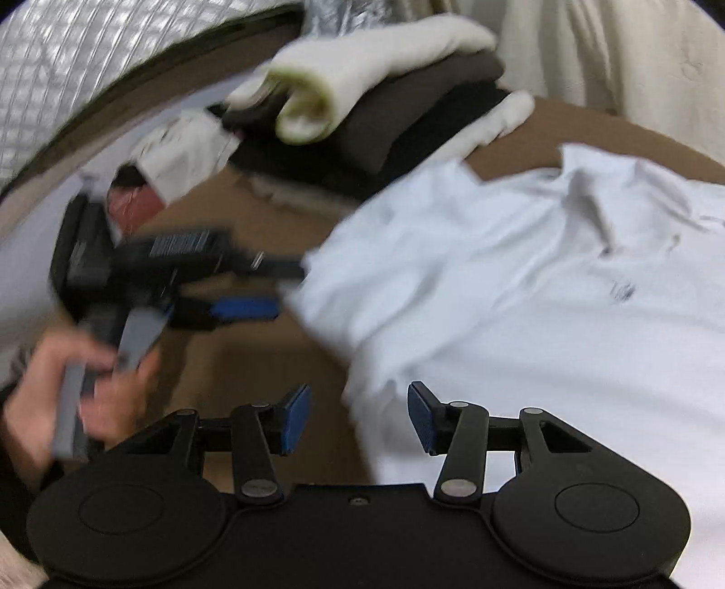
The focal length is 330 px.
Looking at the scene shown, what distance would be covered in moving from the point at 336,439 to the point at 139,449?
0.520ft

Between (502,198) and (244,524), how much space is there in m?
0.324

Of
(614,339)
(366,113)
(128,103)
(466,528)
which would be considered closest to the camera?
(466,528)

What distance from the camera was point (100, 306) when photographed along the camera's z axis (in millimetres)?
200

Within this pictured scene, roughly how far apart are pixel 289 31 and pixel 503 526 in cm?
114.2

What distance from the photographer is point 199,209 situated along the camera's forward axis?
480 millimetres

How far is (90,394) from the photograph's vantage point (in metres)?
0.179

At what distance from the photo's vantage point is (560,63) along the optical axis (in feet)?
1.858

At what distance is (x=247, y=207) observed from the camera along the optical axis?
1.422 ft

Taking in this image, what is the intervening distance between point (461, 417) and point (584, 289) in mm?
195

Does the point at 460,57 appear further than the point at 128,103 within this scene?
No

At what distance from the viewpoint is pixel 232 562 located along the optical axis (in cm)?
3.7

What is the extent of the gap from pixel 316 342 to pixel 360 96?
20.5 centimetres

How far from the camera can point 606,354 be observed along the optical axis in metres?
0.176

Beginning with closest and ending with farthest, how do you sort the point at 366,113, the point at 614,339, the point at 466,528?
the point at 466,528 → the point at 614,339 → the point at 366,113

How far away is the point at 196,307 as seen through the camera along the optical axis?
0.231m

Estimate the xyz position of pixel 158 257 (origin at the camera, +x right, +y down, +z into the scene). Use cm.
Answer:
(-12.5, -3.4, 18.4)

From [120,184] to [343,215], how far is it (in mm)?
548

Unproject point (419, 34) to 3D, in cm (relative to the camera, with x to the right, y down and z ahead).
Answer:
(6.7, -28.6, 25.2)

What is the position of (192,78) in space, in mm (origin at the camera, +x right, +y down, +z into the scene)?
(-430, -616, 647)

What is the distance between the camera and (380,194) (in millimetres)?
314

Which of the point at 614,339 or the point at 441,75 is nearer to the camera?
the point at 614,339

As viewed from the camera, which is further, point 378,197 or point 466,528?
point 378,197
